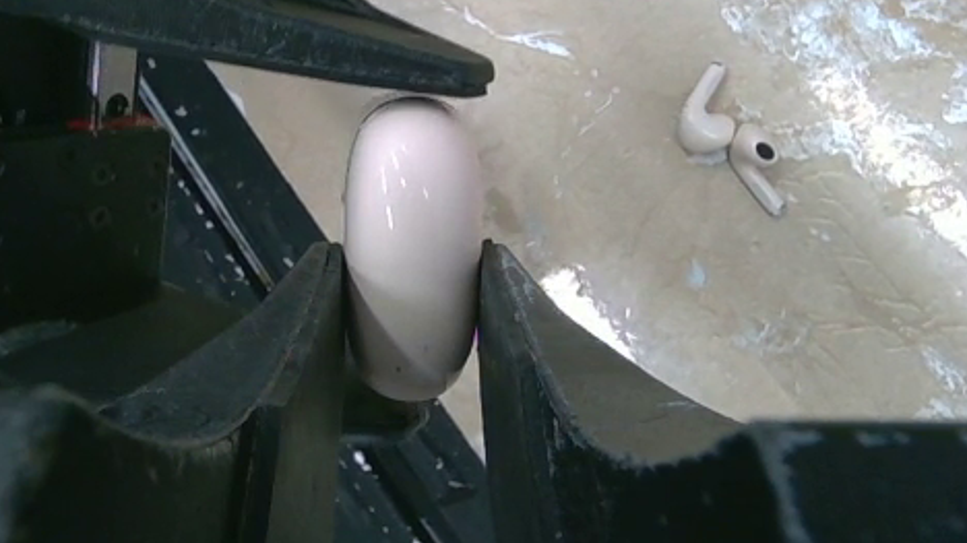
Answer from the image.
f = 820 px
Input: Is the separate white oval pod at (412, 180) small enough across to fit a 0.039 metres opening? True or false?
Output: True.
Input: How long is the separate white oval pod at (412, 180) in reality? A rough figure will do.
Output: 0.05 metres.
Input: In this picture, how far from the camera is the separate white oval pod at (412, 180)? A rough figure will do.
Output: 0.13 metres.
